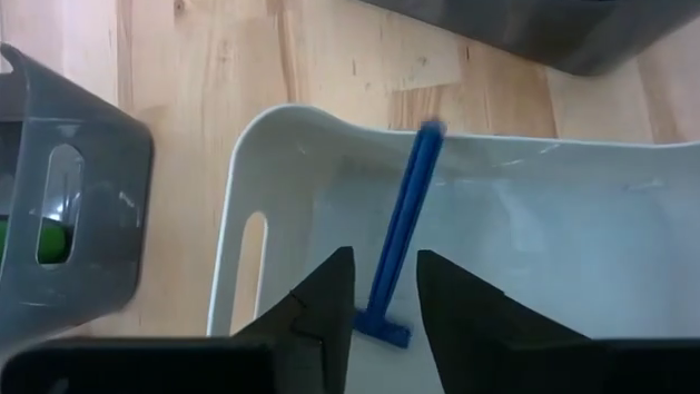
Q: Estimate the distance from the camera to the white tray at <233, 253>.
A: approx. 12.9 centimeters
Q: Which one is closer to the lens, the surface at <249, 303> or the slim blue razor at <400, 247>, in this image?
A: the slim blue razor at <400, 247>
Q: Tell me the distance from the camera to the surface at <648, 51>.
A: approx. 18.2 centimeters
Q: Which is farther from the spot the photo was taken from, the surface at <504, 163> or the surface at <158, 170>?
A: the surface at <158, 170>
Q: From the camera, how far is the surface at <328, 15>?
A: approx. 21.9 centimeters
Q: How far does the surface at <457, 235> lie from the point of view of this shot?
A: approx. 18.8 centimeters
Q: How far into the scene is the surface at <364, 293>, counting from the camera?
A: approx. 19.3 centimeters
